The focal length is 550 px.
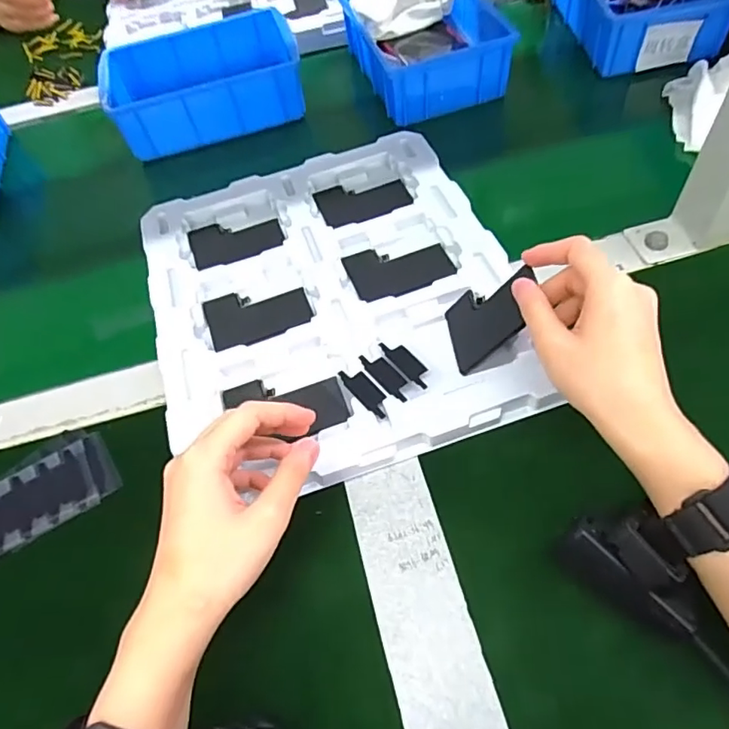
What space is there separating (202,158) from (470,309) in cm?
38.1

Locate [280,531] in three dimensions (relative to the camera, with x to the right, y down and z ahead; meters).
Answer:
(-0.042, 0.084, 0.278)

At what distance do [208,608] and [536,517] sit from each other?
186 millimetres

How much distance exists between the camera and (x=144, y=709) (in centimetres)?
23.5

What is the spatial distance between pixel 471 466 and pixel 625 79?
472 mm

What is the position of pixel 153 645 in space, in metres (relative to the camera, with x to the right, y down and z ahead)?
(-0.094, 0.125, 0.245)

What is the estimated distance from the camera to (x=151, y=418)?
39.9cm

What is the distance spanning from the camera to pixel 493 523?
1.069 ft

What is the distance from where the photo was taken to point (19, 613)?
0.343 metres

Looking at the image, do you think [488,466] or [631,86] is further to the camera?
[631,86]

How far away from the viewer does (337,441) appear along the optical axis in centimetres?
35.4

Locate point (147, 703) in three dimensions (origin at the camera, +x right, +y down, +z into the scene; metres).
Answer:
(-0.093, 0.145, 0.236)

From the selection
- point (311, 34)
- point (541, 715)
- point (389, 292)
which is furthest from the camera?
point (311, 34)

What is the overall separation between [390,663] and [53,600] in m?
0.220

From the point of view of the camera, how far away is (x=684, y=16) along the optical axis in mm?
526

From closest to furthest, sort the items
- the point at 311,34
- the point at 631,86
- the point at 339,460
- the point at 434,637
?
the point at 434,637 → the point at 339,460 → the point at 631,86 → the point at 311,34

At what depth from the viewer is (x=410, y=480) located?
351mm

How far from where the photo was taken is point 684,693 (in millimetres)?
267

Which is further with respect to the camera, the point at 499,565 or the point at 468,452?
the point at 468,452

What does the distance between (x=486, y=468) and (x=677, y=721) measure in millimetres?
154

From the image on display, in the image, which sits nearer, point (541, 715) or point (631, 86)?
point (541, 715)

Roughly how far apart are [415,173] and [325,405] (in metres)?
0.245

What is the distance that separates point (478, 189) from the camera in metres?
0.989
